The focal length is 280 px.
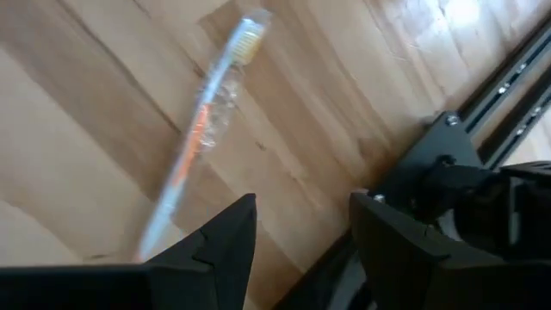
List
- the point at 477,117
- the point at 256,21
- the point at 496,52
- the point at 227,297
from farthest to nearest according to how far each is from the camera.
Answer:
the point at 496,52 > the point at 477,117 > the point at 256,21 > the point at 227,297

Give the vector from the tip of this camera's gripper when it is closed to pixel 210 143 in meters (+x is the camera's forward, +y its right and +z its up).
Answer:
(0.086, -0.060, 0.026)

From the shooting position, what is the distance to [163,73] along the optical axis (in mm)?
183

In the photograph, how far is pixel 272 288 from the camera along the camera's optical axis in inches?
8.50

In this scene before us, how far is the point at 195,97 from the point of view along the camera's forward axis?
0.190 m

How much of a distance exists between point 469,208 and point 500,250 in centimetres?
3.1

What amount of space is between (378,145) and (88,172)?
0.723ft

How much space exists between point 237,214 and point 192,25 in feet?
0.511

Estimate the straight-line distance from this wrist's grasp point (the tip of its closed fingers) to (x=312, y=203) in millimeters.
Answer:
120

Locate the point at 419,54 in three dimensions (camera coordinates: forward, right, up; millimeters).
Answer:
(260, 131, 94)

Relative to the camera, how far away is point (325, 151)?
0.750 ft

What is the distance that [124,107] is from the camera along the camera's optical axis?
175mm

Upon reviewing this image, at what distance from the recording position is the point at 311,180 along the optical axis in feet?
0.738

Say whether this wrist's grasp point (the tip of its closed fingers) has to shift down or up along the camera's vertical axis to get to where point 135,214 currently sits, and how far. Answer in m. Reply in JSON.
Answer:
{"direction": "down", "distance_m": 0.021}

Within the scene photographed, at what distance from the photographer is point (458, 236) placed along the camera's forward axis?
200 millimetres

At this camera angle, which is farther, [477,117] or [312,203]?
[477,117]

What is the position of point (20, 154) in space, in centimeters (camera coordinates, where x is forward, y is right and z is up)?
(15.7, -14.9, 0.0)

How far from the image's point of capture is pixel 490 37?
29.4cm

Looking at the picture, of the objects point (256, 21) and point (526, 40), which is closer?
point (256, 21)

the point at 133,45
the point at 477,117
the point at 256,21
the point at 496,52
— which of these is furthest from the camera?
the point at 496,52

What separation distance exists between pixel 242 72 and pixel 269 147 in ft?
0.190

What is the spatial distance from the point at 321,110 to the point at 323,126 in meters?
0.013

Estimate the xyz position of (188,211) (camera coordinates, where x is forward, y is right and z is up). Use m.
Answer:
(0.191, -0.063, -0.039)

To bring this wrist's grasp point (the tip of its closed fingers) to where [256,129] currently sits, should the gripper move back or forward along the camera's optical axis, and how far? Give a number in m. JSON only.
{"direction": "forward", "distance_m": 0.098}

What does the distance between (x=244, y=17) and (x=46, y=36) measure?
0.398ft

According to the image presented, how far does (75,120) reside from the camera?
0.544 feet

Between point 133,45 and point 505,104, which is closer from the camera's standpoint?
point 133,45
